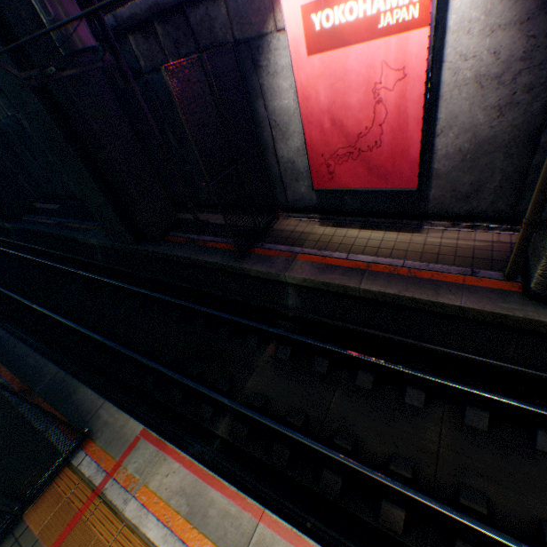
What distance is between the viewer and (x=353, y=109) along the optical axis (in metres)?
6.08

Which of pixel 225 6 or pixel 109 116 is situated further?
pixel 109 116

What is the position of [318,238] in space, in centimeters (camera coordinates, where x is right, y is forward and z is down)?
(135, 843, -105)

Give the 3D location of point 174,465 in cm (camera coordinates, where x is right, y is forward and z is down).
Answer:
(-162, 471, 316)

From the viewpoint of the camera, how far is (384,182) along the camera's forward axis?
22.4ft

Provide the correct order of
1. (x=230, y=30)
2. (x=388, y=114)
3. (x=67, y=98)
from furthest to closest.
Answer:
(x=67, y=98)
(x=230, y=30)
(x=388, y=114)

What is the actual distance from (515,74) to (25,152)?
21.8m

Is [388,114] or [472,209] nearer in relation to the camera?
[388,114]

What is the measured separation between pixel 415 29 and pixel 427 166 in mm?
2817

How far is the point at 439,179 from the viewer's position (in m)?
6.80

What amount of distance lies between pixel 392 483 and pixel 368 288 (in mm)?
3617

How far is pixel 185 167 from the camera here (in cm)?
1079

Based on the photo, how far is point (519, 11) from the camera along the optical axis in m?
4.56

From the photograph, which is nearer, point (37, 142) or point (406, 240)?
point (406, 240)

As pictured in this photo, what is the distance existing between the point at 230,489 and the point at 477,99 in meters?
8.20

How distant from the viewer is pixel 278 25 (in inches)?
246

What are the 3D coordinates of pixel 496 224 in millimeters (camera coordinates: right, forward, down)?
(5398, 6789, -1195)

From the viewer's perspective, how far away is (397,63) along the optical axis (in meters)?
5.22

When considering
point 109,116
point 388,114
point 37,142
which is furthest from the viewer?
point 37,142

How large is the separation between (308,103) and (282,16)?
1.82 m

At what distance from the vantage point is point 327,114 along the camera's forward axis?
6403 millimetres

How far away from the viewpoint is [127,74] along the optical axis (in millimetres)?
7403

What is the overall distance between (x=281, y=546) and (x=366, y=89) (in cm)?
773
